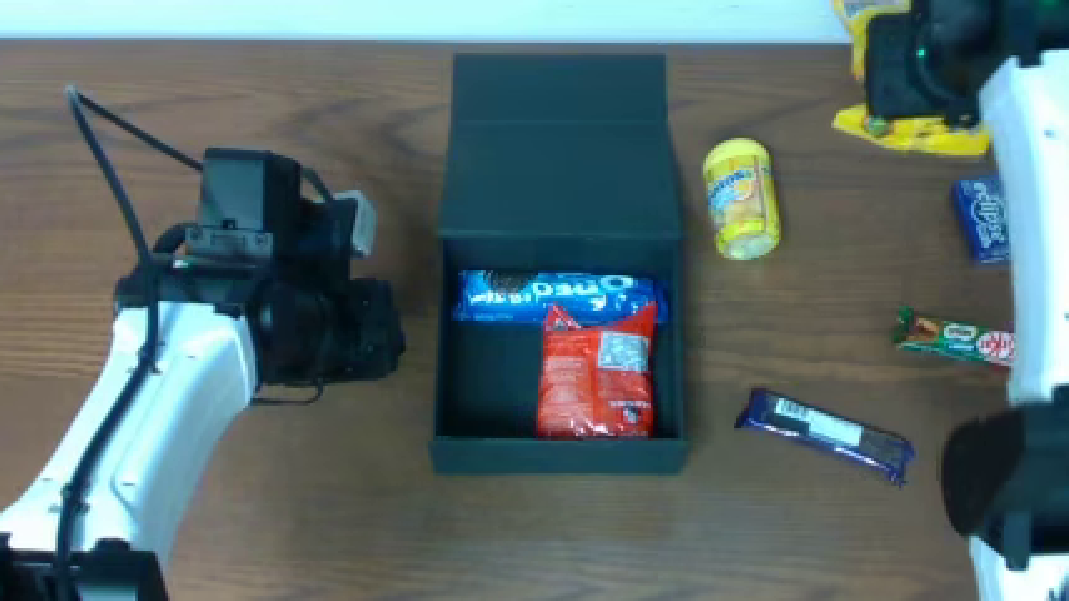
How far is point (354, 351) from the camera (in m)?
0.775
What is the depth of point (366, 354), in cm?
77.1
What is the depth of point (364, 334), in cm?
77.2
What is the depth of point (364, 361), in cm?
77.2
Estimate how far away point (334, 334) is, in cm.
74.8
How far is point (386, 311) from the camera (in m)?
0.766
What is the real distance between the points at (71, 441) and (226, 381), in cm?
9.4
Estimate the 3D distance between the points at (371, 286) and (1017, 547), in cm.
43.7
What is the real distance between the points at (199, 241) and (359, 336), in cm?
13.8
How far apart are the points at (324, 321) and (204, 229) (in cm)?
10.1
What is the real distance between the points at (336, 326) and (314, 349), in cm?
2.5
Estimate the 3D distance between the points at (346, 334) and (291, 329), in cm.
9.9
